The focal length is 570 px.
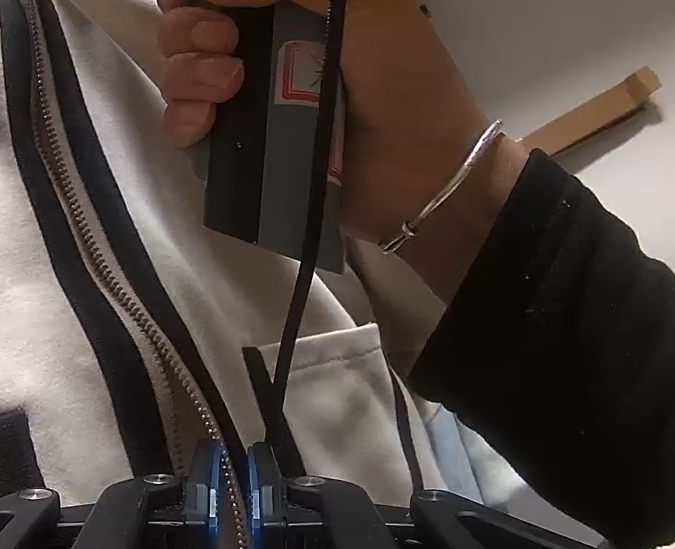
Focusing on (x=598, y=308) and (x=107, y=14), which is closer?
(x=598, y=308)

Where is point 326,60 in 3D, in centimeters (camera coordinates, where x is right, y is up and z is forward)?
(-0.2, 6.0, 15.3)

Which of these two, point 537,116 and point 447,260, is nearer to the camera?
point 447,260

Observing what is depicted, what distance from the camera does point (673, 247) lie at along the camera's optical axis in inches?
63.24

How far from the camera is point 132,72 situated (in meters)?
0.244

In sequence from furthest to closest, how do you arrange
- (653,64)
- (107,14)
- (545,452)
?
(653,64) → (107,14) → (545,452)

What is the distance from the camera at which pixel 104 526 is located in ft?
0.243

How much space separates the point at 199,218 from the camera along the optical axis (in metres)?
0.243

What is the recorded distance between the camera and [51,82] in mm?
188

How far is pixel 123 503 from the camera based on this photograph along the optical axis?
83 mm

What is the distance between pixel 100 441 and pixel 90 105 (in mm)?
135

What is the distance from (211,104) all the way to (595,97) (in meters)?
1.814

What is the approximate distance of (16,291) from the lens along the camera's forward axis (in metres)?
0.138

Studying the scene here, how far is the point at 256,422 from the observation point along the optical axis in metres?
0.213

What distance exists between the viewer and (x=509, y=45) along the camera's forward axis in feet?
5.885

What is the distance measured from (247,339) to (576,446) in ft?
0.460

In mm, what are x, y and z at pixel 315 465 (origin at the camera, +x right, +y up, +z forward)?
(-8, -84, 243)

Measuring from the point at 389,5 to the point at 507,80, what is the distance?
1823 mm

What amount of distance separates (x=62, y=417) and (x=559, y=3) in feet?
6.887

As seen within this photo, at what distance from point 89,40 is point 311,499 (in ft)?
0.722

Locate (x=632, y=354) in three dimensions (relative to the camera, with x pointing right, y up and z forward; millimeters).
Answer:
(108, -26, 185)

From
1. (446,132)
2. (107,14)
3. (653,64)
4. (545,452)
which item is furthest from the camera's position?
(653,64)

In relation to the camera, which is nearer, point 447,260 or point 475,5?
point 447,260
